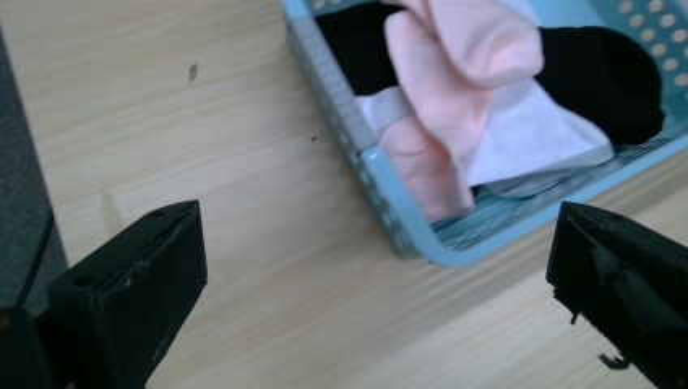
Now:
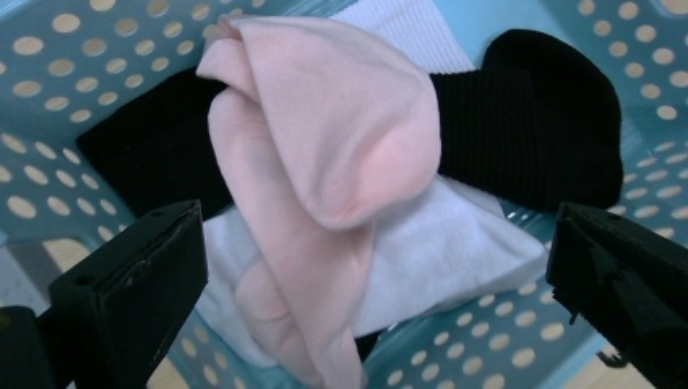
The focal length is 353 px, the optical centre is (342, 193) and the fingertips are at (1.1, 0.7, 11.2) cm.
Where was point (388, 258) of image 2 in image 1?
[494, 133]
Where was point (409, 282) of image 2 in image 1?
[507, 153]
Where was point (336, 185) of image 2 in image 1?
[483, 53]
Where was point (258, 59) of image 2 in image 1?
out of view
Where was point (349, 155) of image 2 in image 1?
[492, 39]
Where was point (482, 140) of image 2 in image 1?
[568, 68]
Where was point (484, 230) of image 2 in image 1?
[567, 121]
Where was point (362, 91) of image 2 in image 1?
[499, 12]
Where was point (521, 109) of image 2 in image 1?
[595, 55]
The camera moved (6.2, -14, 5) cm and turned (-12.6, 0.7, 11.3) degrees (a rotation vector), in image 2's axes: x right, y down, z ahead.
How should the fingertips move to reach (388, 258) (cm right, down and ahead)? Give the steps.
In image 1: (494, 133)
Lens distortion: small
With the camera's turn undone = (494, 133) rotated by (12.6, -0.7, -11.3) degrees = (476, 18)
Parallax in y = 18 - 258 = -240 px
Pixels from centre = 18 - 193 = -175 px
Depth = (focal length · move down - pixels from centre · move ahead) / parallax = (353 · (-14) - (-175) · 5) / (-240) = (-4942 - (-875)) / (-240) = -4067 / (-240) = 16.9 cm
Right of the camera = (x - centre x) · depth / focal length = (388 - 342) · 16.9 / 353 = 2.2 cm
Down from the camera = (y - centre y) · depth / focal length = (258 - 193) · 16.9 / 353 = 3.1 cm
From the fingertips = (right, down, depth) - fingertips = (2.2, 3.1, 16.9) - (1.1, 0.7, 11.2) = (1.1, 2.4, 5.7) cm
Would the fingertips close on that exact spot? no
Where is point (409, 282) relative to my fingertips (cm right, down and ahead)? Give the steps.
In image 1: (507, 153)
Lens distortion: small
With the camera's turn undone = (507, 153) rotated by (12.6, -0.7, -11.3) degrees = (492, 38)
Parallax in y = 38 - 282 = -244 px
Pixels from centre = 38 - 193 = -155 px
Depth = (focal length · move down - pixels from centre · move ahead) / parallax = (353 · (-14) - (-155) · 5) / (-244) = (-4942 - (-775)) / (-244) = -4167 / (-244) = 17.1 cm
Right of the camera = (x - centre x) · depth / focal length = (409 - 342) · 17.1 / 353 = 3.2 cm
Down from the camera = (y - centre y) · depth / focal length = (282 - 193) · 17.1 / 353 = 4.3 cm
From the fingertips = (right, down, depth) - fingertips = (3.2, 4.3, 17.1) - (1.1, 0.7, 11.2) = (2.1, 3.6, 5.9) cm
Would the fingertips close on that exact spot? no
